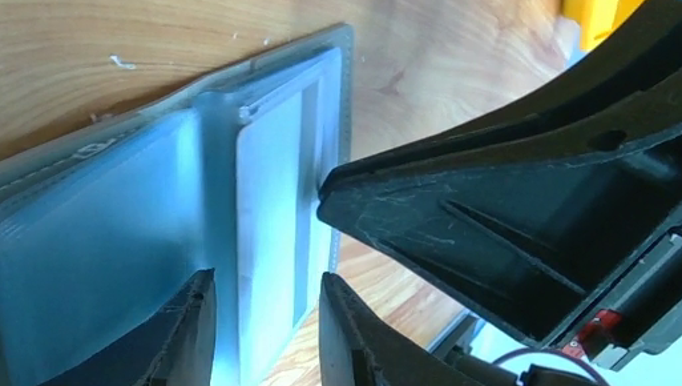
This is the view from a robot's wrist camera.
What distance separates the spot at x=197, y=151 from the camera? Measure in inches. Tell me briefly. I'd estimate 5.3 inches.
what depth is the spot at x=477, y=31 at
Measure in inches. Tell me briefly. About 13.4 inches from the camera.
Looking at this photo, what's the depth of the spot at x=649, y=77? Measure in inches. Tell me briefly. 6.9 inches.
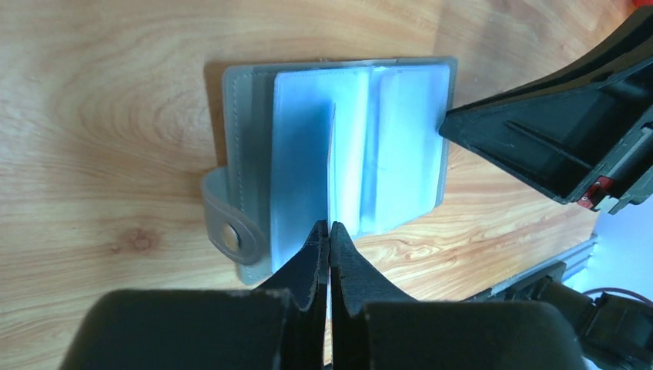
What distance separates the spot at x=485, y=20 from the camera? Measure in inches. Tell me briefly. I'd estimate 8.8 inches.
what depth is the spot at x=562, y=294 at
Measure in inches. Tell me briefly. About 17.5 inches from the camera.
Looking at this photo, what's the depth of the spot at x=43, y=334? Measure in inches. Tell me briefly. 4.7 inches.
